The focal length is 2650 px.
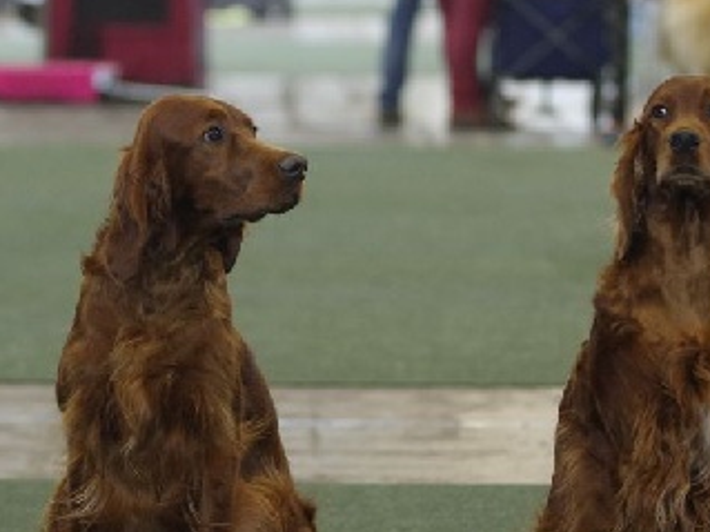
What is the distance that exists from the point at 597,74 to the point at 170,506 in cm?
1053

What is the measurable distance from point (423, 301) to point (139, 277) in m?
4.43

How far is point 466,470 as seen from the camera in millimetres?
5905

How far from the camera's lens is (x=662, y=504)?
3.92 metres

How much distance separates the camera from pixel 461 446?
6164 mm

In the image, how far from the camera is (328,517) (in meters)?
5.43

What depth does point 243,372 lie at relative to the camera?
13.3 ft

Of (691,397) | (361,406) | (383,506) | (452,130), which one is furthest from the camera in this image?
(452,130)

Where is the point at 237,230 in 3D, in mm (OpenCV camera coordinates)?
(-179, -54, 4032)

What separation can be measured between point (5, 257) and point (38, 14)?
11839 millimetres

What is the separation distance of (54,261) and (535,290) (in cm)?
168

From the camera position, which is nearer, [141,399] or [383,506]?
[141,399]

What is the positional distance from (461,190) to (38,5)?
10164mm

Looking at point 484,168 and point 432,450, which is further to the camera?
point 484,168

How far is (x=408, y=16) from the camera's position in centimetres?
1456

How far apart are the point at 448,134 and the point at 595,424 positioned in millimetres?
10175

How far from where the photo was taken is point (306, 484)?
573 cm

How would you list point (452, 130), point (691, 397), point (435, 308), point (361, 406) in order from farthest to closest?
point (452, 130)
point (435, 308)
point (361, 406)
point (691, 397)

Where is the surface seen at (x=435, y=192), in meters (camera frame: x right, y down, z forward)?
(0.34, -0.31, 11.36)

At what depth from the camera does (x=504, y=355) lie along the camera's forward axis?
732cm

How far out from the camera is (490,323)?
310 inches

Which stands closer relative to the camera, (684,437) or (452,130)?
(684,437)

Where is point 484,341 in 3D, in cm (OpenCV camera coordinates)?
(36, 21, 754)
